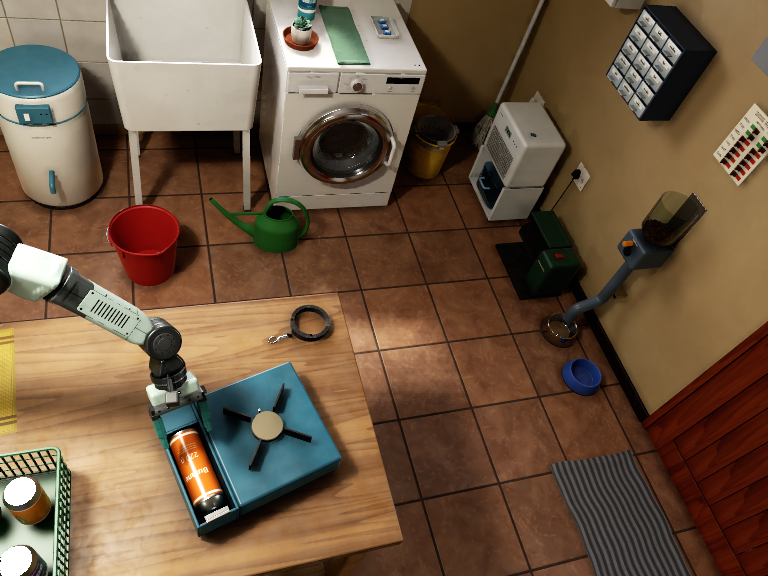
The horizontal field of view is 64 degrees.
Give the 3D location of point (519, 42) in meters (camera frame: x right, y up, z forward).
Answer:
(0.745, 1.350, 3.399)

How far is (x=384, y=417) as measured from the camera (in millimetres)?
2564

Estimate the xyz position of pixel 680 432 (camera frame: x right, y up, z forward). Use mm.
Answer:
(1240, -604, 2585)

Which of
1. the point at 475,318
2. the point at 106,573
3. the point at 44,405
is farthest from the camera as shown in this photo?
the point at 475,318

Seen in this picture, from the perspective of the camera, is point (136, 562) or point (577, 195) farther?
point (577, 195)

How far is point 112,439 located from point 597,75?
2.575 metres

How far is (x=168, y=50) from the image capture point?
2753mm

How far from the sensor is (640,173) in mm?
2684

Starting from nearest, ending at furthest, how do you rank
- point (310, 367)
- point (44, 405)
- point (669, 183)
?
point (44, 405) → point (310, 367) → point (669, 183)

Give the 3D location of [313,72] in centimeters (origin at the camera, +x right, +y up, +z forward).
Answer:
(-28.5, 87.3, 250.2)

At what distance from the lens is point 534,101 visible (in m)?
3.353

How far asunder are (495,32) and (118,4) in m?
1.864

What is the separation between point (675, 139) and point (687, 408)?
109.5 centimetres

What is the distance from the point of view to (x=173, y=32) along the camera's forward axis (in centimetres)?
269.7

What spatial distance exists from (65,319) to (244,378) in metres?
0.473

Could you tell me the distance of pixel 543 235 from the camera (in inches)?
119.84

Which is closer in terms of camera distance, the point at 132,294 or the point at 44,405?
the point at 44,405

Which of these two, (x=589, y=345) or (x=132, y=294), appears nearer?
(x=132, y=294)

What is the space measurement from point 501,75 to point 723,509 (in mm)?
2467

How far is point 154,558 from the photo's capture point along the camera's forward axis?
1273 millimetres

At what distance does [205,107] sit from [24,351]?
4.466ft

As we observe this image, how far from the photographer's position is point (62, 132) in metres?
2.538

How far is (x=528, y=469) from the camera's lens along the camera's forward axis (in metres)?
2.556
